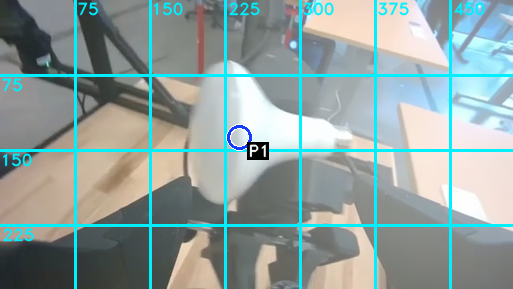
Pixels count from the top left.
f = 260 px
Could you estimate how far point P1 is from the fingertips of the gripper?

45 millimetres

